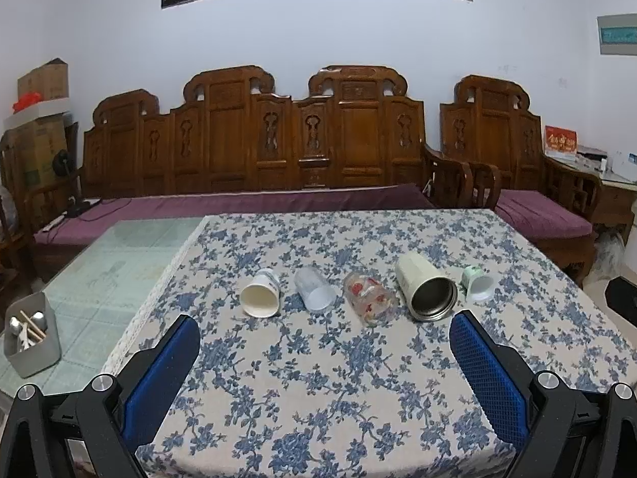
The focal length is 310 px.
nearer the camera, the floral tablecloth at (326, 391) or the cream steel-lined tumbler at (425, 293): floral tablecloth
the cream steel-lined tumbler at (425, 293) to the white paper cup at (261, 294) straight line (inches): 11.5
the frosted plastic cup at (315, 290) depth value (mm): 562
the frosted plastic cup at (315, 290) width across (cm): 5.7
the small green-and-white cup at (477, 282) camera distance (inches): 21.7
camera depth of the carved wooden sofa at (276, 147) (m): 1.598
